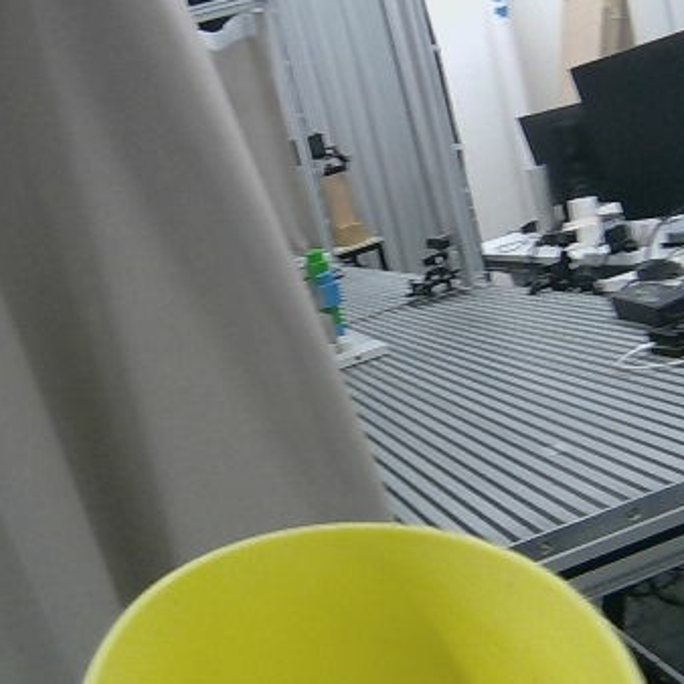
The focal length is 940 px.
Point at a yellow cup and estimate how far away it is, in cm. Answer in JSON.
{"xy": [353, 656], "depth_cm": 14.5}
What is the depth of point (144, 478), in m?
0.636
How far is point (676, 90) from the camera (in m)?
1.574
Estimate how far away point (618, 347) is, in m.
1.191
